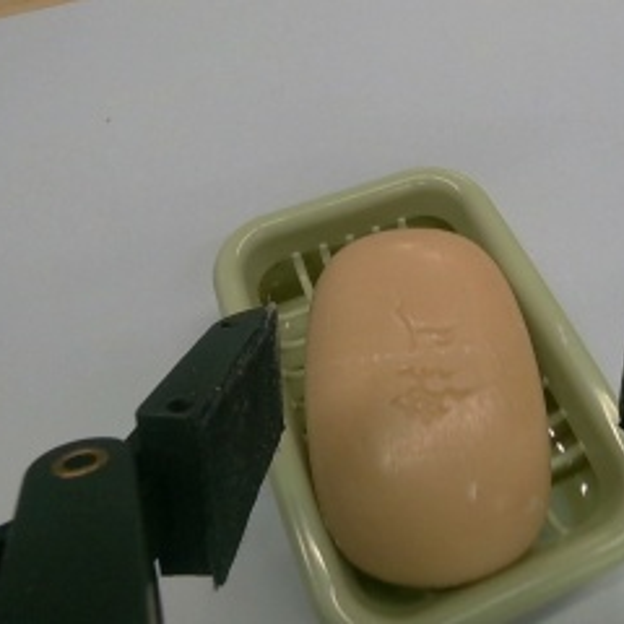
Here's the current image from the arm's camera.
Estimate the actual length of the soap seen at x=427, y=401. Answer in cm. close to 8 centimeters
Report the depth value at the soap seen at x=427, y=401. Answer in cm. It's roughly 12 centimeters from the lens.
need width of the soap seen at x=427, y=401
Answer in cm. 5 centimeters wide.
